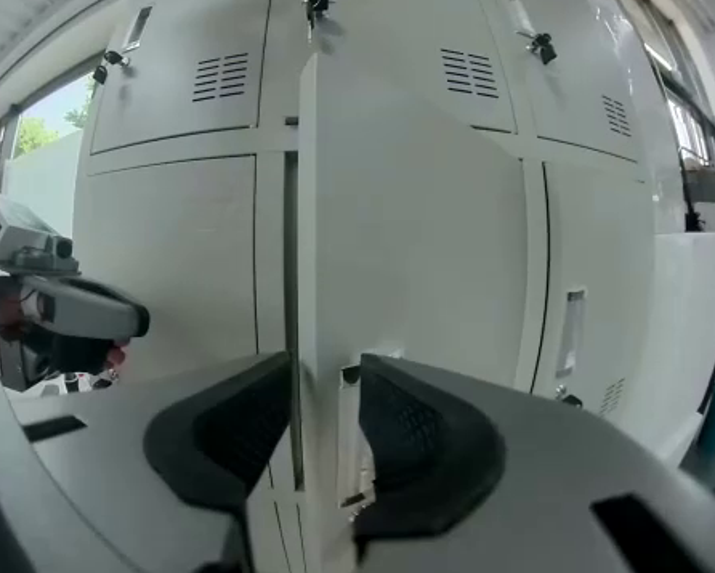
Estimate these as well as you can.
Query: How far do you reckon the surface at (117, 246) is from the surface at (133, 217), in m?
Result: Just about 0.05m.
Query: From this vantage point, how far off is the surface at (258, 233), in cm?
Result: 22cm, roughly.
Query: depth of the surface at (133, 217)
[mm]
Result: 207mm or so.
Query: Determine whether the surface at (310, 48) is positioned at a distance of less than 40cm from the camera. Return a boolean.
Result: True
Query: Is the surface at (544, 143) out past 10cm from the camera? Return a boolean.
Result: True
